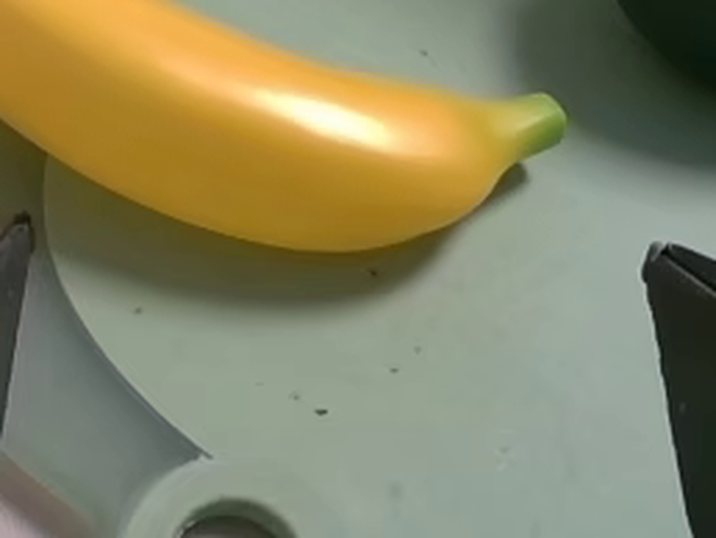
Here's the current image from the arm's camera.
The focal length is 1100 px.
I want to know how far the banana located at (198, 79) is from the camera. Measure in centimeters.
18.1
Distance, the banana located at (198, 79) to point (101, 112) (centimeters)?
1.7
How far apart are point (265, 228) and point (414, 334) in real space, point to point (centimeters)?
3.3
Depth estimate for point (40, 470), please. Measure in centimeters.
16.6
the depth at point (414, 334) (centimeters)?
19.4
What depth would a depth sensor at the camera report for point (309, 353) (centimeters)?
18.6
